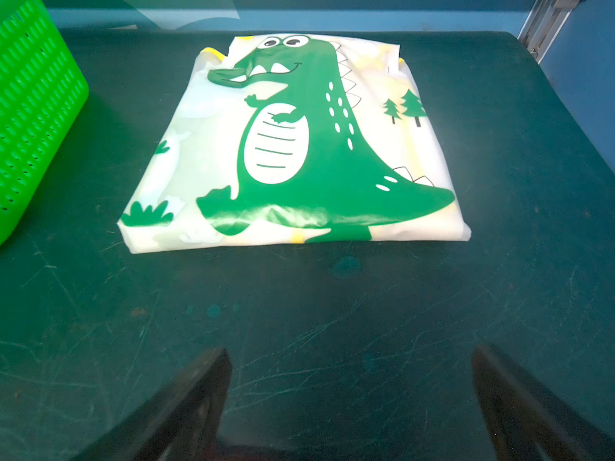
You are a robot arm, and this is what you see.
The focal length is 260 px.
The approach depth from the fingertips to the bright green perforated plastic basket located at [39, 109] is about 6.4 in.
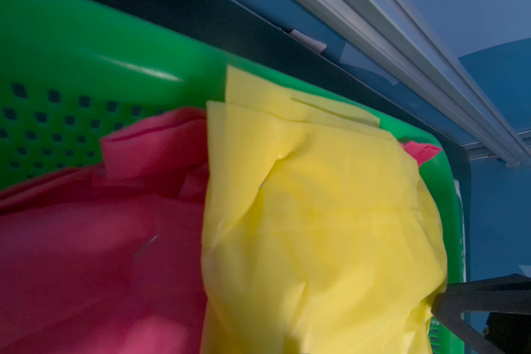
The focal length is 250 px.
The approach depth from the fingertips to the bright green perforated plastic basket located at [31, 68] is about 1.0 in.
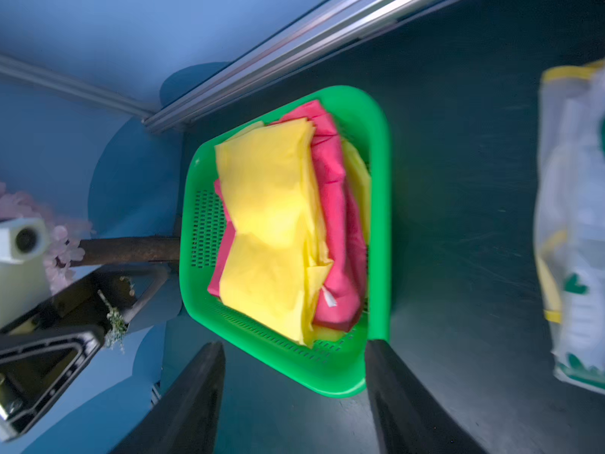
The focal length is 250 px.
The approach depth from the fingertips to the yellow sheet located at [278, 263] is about 7.1 in.
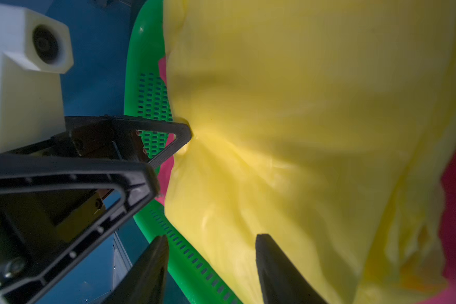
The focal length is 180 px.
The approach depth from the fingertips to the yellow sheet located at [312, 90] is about 1.2 in.
